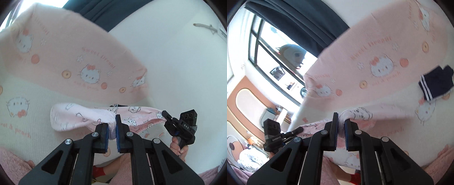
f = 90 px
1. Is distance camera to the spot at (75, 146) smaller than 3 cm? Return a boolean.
false
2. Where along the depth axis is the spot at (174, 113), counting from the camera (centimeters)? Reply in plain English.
I'd estimate 55.2 cm.
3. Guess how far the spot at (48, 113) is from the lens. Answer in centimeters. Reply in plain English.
Looks like 30.3 cm.
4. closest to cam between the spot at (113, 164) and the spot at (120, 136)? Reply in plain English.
The spot at (120, 136) is the nearer one.
